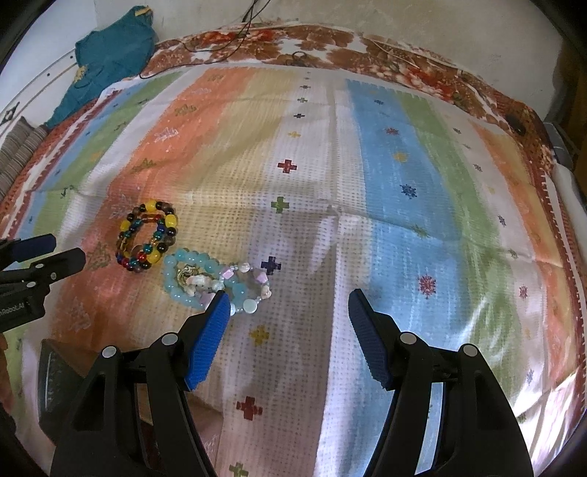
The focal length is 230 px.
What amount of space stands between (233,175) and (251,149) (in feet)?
0.15

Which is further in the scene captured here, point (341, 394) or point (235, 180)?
point (235, 180)

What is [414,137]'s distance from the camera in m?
0.29

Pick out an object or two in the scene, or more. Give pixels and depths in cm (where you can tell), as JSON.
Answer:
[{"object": "dark beads", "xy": [149, 235], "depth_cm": 19.1}, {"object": "pale blue bracelet", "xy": [198, 281]}]

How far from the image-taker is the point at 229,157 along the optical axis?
0.783ft

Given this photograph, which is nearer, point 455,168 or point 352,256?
point 352,256

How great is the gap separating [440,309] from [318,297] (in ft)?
0.38

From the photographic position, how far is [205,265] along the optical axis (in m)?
0.18

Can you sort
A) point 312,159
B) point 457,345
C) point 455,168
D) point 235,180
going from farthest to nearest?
point 455,168, point 312,159, point 235,180, point 457,345

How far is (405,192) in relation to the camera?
0.23 meters

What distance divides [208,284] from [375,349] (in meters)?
0.14

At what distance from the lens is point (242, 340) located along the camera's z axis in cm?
15.3

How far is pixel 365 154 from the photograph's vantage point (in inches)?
9.99

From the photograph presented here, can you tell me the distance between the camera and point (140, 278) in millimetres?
171

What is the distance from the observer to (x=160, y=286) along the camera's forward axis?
0.17 m

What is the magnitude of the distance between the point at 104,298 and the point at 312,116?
342 mm

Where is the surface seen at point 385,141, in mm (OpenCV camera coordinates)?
(128, -136, 275)

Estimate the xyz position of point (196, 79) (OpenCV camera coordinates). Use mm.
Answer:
(-206, -342, 360)
